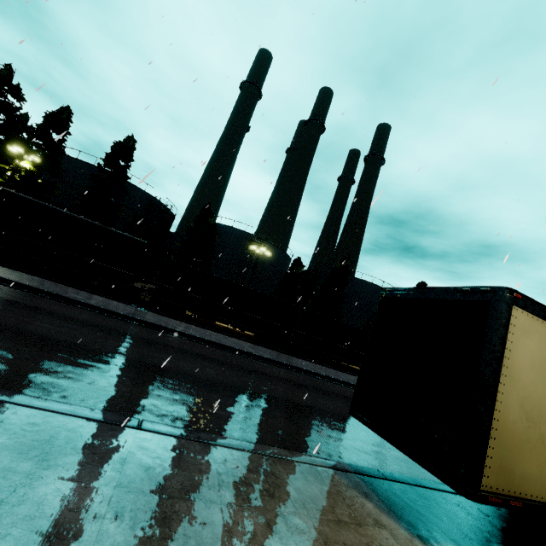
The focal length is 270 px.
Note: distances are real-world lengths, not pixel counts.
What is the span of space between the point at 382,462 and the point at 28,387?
772 centimetres

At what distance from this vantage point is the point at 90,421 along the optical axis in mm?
3828

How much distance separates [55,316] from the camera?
10.3 meters

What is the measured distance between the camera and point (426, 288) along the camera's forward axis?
17.2 ft

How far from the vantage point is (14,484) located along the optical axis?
2.47 metres

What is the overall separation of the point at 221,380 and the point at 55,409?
5817mm

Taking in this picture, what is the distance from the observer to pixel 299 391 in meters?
11.8

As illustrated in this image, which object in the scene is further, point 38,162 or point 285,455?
point 38,162

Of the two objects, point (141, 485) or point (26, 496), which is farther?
point (141, 485)

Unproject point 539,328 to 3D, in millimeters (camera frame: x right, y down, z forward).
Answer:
(3983, 835, 4078)

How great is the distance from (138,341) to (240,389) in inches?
186

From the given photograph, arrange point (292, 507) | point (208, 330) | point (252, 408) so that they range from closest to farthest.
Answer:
1. point (292, 507)
2. point (252, 408)
3. point (208, 330)

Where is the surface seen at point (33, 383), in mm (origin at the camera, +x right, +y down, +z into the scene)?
(-4280, 1976, 4883)

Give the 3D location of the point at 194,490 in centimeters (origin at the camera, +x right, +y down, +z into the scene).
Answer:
(-91, 253, 317)

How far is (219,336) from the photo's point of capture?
1933 centimetres

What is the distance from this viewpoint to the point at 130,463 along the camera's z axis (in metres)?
3.26

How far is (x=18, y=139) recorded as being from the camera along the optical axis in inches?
1207

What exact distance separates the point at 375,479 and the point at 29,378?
6.65 metres

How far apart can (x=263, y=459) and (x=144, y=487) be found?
2.02 meters

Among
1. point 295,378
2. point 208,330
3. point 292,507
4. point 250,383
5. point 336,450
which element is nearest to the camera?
point 292,507

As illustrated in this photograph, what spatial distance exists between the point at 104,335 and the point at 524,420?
448 inches

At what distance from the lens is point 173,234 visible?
5866 cm

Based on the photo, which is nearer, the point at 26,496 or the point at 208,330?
the point at 26,496
